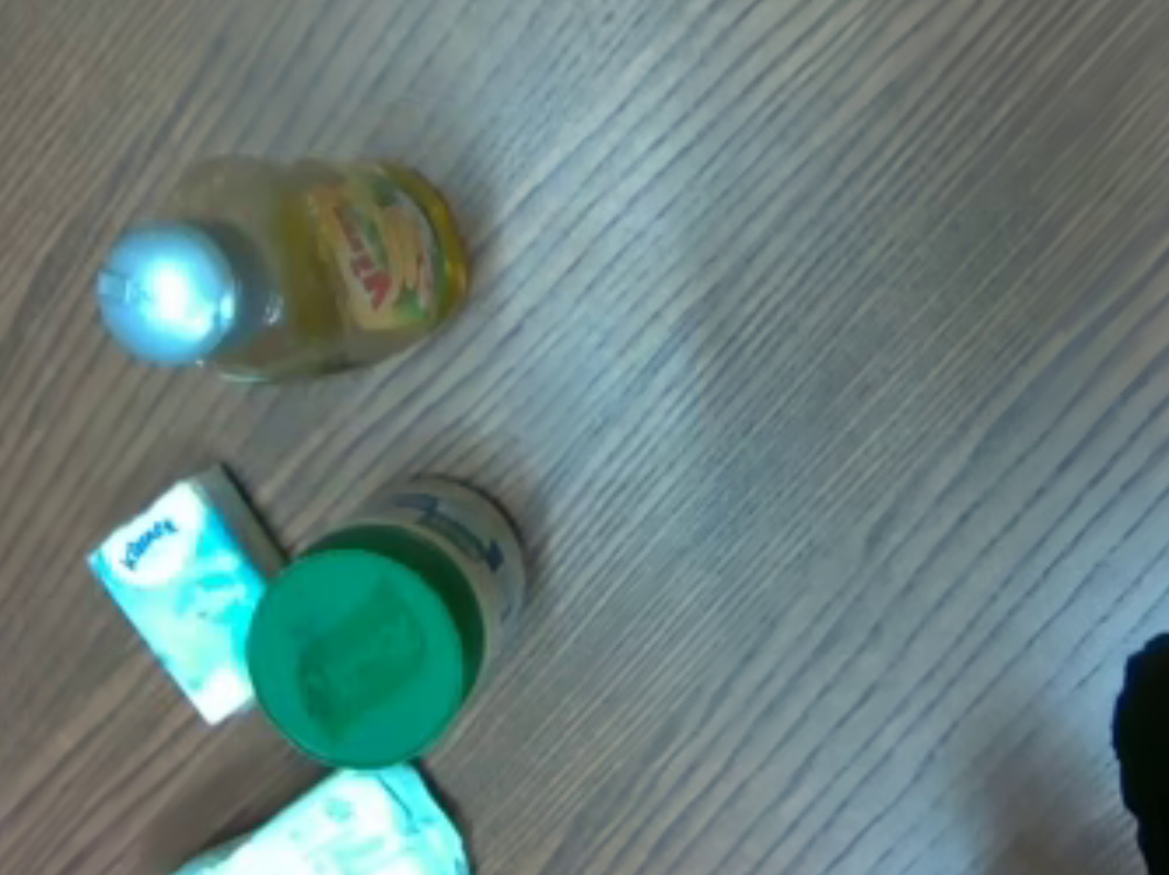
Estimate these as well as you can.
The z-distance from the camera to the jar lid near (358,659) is 32.5cm.
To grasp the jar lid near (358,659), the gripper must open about 6.4cm.
